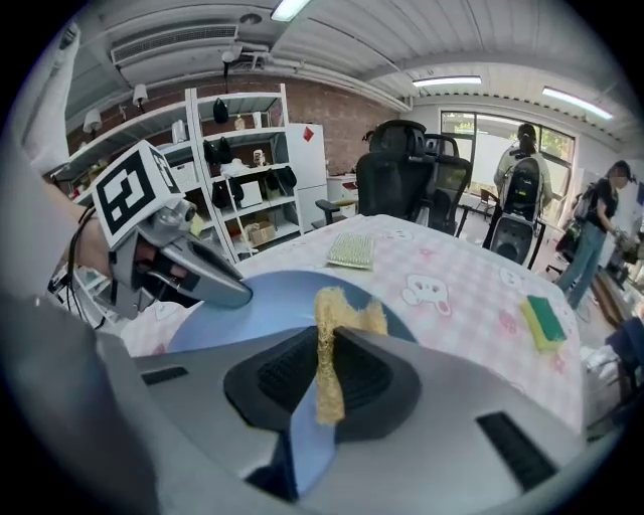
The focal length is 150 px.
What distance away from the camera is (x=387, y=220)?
1.514 ft

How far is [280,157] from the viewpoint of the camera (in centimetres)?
175.7

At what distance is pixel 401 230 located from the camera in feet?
1.290

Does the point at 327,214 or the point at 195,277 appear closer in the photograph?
the point at 195,277

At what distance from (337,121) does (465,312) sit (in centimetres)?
345.1

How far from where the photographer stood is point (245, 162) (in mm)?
1674

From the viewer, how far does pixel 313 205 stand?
211.4 centimetres

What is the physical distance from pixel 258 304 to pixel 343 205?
1.103 m

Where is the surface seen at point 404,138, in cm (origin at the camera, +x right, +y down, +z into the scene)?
(32.1, -49.2, 51.7)

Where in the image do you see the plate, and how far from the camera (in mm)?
[263, 306], 164 mm

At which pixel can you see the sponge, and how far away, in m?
[348,315], 0.110 m

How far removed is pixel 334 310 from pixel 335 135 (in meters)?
3.333

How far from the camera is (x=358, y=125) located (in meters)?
2.680

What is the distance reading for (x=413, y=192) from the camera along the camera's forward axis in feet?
2.551

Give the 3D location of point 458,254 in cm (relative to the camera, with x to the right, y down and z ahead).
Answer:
(28.9, 0.5, 27.8)

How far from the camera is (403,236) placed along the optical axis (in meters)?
0.363

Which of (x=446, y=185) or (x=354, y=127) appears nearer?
(x=446, y=185)

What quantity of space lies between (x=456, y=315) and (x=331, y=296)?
0.190m

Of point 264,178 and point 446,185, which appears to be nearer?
point 446,185
